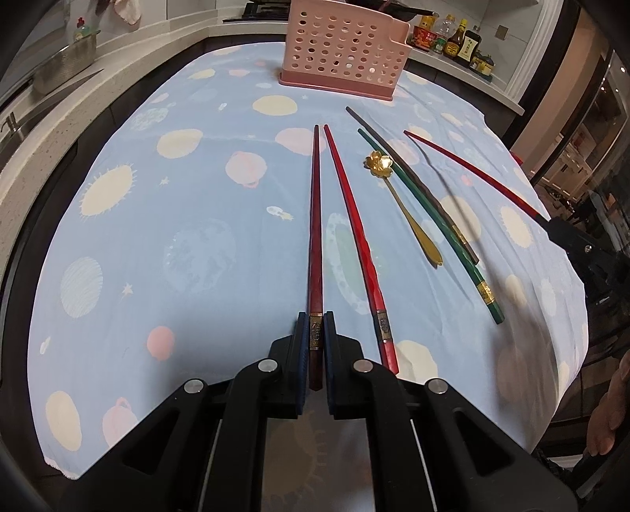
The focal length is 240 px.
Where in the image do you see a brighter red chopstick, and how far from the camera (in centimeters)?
(359, 237), 16.5 centimeters

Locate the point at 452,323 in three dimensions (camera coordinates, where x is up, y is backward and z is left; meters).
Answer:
(-0.048, -0.144, -0.095)

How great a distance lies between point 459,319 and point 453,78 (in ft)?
3.11

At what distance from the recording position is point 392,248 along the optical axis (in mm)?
167

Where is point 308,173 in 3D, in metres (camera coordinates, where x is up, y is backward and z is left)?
(0.068, -0.191, 0.006)

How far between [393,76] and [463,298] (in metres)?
0.34

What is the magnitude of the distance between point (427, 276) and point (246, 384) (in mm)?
142

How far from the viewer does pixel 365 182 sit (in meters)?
0.20

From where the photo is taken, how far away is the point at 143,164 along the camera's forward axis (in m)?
0.17

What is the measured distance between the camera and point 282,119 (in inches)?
9.07

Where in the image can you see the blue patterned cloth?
[157, 236]

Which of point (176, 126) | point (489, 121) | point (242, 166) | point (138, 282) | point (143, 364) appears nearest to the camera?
point (143, 364)

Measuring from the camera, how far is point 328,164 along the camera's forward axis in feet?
0.66

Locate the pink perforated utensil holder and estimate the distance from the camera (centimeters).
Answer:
[346,47], 24.0 centimeters

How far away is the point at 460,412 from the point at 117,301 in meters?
0.18

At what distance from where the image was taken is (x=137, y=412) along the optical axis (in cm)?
8.5

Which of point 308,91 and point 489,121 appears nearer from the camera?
point 308,91

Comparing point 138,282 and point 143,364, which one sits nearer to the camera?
point 143,364

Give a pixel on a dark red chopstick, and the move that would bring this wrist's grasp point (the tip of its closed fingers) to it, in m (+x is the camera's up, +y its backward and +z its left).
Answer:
(315, 221), offset (0.058, -0.036, 0.000)

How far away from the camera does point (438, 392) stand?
0.190ft

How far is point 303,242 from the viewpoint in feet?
0.52
